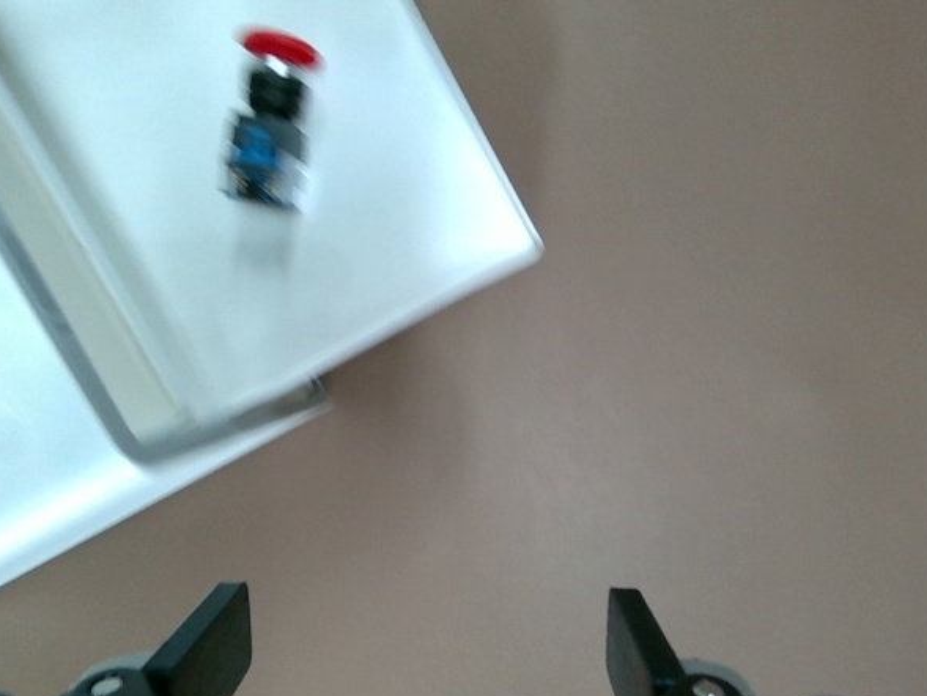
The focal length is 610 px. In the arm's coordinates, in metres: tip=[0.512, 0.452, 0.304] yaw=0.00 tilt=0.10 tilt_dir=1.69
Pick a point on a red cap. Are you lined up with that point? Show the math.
Red cap: pixel (284, 46)
Spot straight below the gripper: (462, 453)
Gap right in the picture ~ -0.088 m
Gap up in the picture ~ 0.237 m
Picture right, in the arm's axes = (cos(yaw), sin(yaw)) = (cos(0.00), sin(0.00)) = (1.000, 0.000)
Picture up, in the arm's axes = (-sin(yaw), cos(yaw)) = (0.000, 1.000)
Move = gap right * picture right + gap up * picture up = -0.088 * (1.000, 0.000) + 0.237 * (0.000, 1.000) = (-0.088, 0.237) m
Target = tip + move = (0.512, 0.452) + (-0.088, 0.237) = (0.424, 0.689) m
Length of the move = sqrt((-0.088)**2 + 0.237**2) = 0.253 m
Lined up (within 0.02 m)? 0.253 >= 0.02, so no
